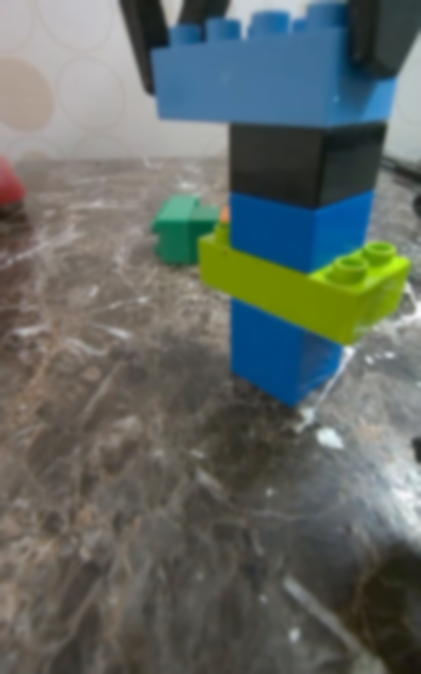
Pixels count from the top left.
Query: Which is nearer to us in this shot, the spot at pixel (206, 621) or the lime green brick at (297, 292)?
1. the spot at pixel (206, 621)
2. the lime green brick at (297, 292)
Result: 1.
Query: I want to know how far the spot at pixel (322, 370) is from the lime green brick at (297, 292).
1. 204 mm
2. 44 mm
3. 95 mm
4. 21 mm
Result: 2.
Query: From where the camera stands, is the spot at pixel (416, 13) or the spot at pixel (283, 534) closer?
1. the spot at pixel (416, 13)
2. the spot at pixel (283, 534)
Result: 1.
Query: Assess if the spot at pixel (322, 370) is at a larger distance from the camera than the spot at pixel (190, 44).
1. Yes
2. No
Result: 1.
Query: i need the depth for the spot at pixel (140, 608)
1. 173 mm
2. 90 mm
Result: 2.
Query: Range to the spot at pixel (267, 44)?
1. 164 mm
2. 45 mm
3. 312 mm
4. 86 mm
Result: 4.
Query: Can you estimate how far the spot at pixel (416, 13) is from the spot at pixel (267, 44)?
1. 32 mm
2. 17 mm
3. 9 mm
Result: 1.
